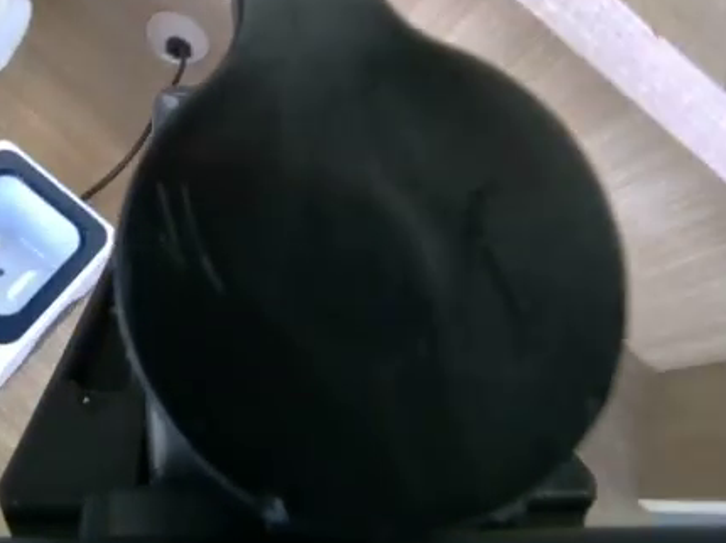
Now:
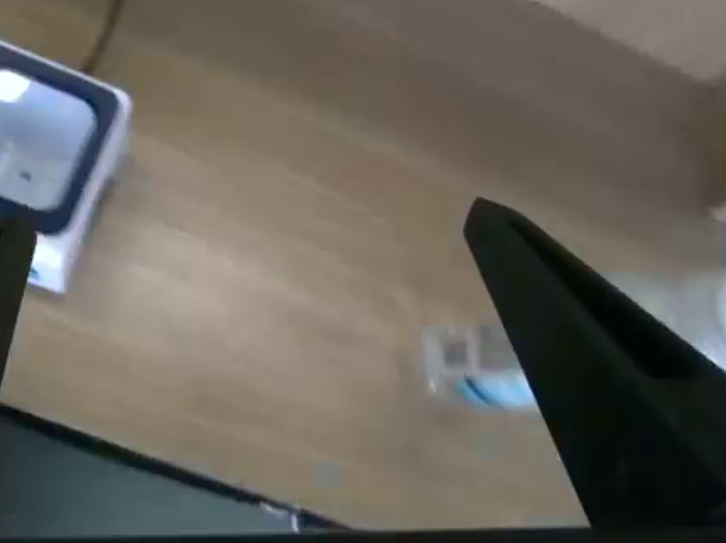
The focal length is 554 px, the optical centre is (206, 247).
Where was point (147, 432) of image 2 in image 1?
out of view
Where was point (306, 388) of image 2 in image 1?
out of view
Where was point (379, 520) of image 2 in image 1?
out of view
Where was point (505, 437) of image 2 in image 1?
out of view
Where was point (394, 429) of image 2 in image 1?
out of view
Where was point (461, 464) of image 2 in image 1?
out of view
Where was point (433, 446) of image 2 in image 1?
out of view
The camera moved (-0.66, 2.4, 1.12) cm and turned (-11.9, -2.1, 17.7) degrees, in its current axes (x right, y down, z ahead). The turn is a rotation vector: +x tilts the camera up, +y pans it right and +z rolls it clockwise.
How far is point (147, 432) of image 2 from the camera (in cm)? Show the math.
In image 1: out of view, so can't triangulate
Depth by eye ≈ 33.1 cm
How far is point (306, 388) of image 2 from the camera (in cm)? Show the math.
In image 1: out of view, so can't triangulate
Depth by eye ≈ 36.1 cm
